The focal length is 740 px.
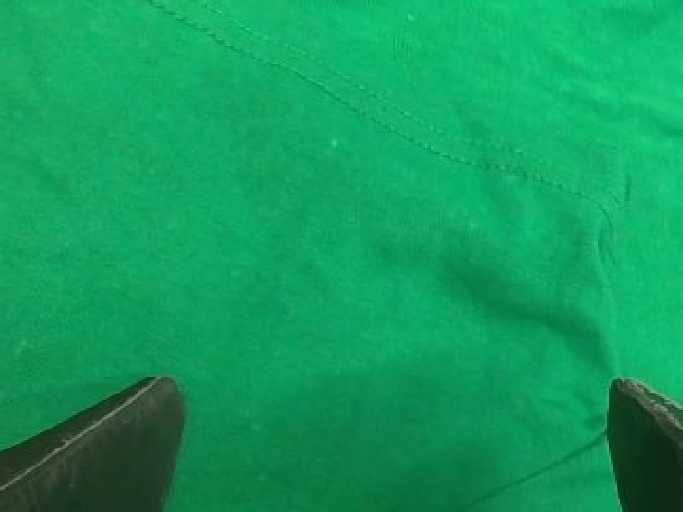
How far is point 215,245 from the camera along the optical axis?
0.173m

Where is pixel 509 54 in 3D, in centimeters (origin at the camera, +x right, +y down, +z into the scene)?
(5.1, -6.1, 22.2)

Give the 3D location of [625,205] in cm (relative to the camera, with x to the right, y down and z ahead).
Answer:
(8.7, -1.6, 22.0)

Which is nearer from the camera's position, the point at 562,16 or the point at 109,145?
the point at 109,145

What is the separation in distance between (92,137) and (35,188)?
0.62 inches

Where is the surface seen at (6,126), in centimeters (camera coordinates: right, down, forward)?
(-6.8, -2.6, 16.0)

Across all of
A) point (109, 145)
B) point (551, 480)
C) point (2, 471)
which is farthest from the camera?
point (551, 480)

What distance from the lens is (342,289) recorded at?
180 millimetres

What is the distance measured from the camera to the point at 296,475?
164 millimetres

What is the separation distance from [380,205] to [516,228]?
3.9 centimetres

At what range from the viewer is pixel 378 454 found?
0.564 ft

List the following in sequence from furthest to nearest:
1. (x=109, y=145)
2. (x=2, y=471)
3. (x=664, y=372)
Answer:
(x=664, y=372) → (x=109, y=145) → (x=2, y=471)

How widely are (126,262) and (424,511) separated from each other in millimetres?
89

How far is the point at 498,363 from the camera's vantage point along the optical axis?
0.188 meters

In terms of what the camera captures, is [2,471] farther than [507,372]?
No

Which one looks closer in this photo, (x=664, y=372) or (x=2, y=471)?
(x=2, y=471)

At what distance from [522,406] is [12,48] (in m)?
0.144

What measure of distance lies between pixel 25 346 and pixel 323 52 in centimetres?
10.2

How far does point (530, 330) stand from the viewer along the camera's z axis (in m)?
0.194

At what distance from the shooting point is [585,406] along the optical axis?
193mm

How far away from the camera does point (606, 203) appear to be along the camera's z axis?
0.709ft

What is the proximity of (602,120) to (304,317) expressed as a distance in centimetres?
11.9

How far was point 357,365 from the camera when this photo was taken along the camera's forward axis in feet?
0.575
